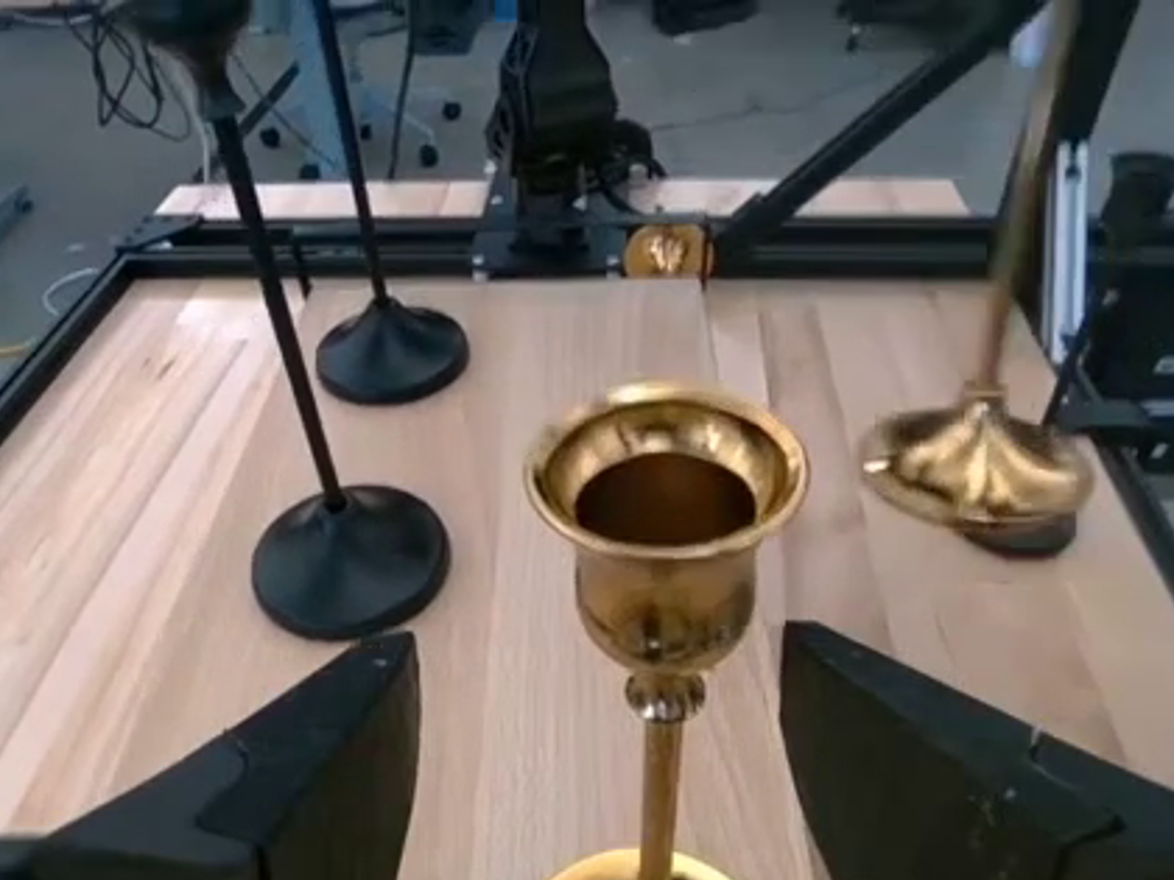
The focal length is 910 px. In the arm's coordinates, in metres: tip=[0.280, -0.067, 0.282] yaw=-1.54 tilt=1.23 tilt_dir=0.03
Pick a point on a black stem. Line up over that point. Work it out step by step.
Black stem: pixel (227, 135)
Spot straight below the gripper: below the image
Offset right in the image: about -0.079 m
Offset up in the image: about 0.145 m
Image right, in the arm's axes = (cos(yaw), sin(yaw)) = (cos(-1.54), sin(-1.54)) = (0.031, -1.000)
Image up, in the arm's axes = (-sin(yaw), cos(yaw)) = (1.000, 0.031)
Move = offset right * image right + offset up * image up = -0.079 * (0.031, -1.000) + 0.145 * (1.000, 0.031) = (0.143, 0.083) m
Goal = tip + move = (0.280, -0.067) + (0.143, 0.083) = (0.423, 0.016) m
Length of the move = sqrt(0.143^2 + 0.083^2) = 0.165 m
Lined up before the move (within 0.02 m)? 0.165 >= 0.02, so no
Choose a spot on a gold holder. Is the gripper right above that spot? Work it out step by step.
Gold holder: pixel (669, 473)
Spot straight below the gripper: below the image
Offset right in the image: about 0.009 m
Offset up in the image: about 0.022 m
Image right, in the arm's axes = (cos(yaw), sin(yaw)) = (cos(-1.54), sin(-1.54)) = (0.031, -1.000)
Image up, in the arm's axes = (-sin(yaw), cos(yaw)) = (1.000, 0.031)
Move = offset right * image right + offset up * image up = 0.009 * (0.031, -1.000) + 0.022 * (1.000, 0.031) = (0.022, -0.008) m
Goal = tip + move = (0.280, -0.067) + (0.022, -0.008) = (0.302, -0.075) m
Length of the move = sqrt(0.022^2 + (-0.008)^2) = 0.023 m
Lined up (within 0.02 m)? 0.023 >= 0.02, so no
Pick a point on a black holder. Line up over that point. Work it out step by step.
Black holder: pixel (395, 350)
Spot straight below the gripper: below the image
Offset right in the image: about -0.068 m
Offset up in the image: about 0.278 m
Image right, in the arm's axes = (cos(yaw), sin(yaw)) = (cos(-1.54), sin(-1.54)) = (0.031, -1.000)
Image up, in the arm's axes = (-sin(yaw), cos(yaw)) = (1.000, 0.031)
Move = offset right * image right + offset up * image up = -0.068 * (0.031, -1.000) + 0.278 * (1.000, 0.031) = (0.276, 0.077) m
Goal = tip + move = (0.280, -0.067) + (0.276, 0.077) = (0.556, 0.010) m
Length of the move = sqrt(0.276^2 + 0.077^2) = 0.287 m
Lined up before the move (within 0.02 m)? 0.287 >= 0.02, so no
